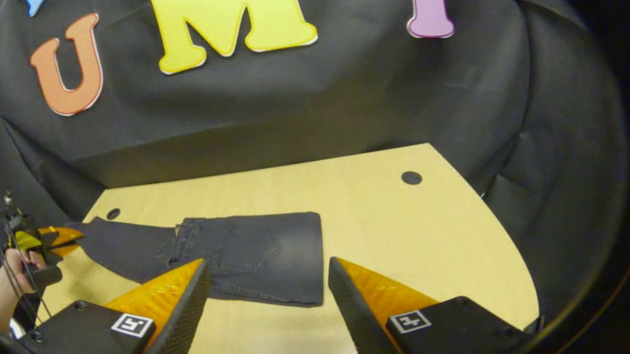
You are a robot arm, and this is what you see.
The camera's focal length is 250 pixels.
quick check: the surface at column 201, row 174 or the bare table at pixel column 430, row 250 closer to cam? That would be the bare table at pixel column 430, row 250.
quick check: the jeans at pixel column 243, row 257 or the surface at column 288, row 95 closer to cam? That would be the jeans at pixel column 243, row 257.
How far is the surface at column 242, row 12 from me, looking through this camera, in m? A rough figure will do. Estimated at 0.38 metres.
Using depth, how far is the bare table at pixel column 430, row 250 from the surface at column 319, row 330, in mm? Around 263 millimetres.
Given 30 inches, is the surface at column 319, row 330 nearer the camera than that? yes
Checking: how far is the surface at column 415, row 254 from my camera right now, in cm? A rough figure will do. About 42 centimetres from the camera.
